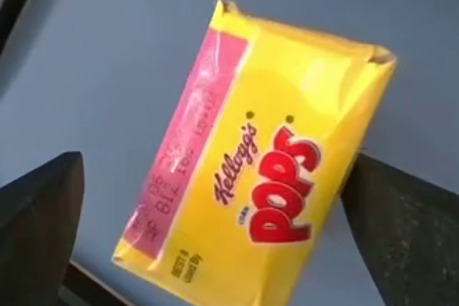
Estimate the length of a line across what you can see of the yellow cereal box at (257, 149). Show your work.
Physical size ≈ 6.4 cm
Edge pixels: (194, 303), (307, 31)
Apparent size = √((307 − 194)² + (303 − 31)²) = 295 px
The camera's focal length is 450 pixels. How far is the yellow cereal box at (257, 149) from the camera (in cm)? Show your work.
Depth = focal length × physical size ÷ apparent size = 450 × 6.4 ÷ 295 = 9.8 cm
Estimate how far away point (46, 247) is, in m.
0.08
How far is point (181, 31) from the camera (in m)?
0.24
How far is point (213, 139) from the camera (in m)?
0.10
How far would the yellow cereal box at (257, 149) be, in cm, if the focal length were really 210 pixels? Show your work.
Depth = focal length × physical size ÷ apparent size = 210 × 6.4 ÷ 295 = 4.6 cm
